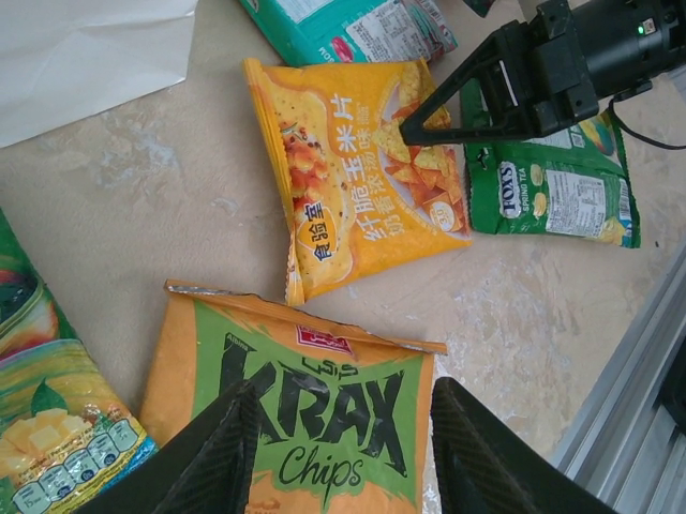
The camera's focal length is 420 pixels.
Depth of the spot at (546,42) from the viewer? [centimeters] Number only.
21.9

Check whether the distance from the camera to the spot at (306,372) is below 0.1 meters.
no

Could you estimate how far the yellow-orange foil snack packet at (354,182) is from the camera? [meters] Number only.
0.246

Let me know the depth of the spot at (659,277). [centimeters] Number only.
39.3

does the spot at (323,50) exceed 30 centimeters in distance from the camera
no

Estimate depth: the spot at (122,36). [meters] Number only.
0.177

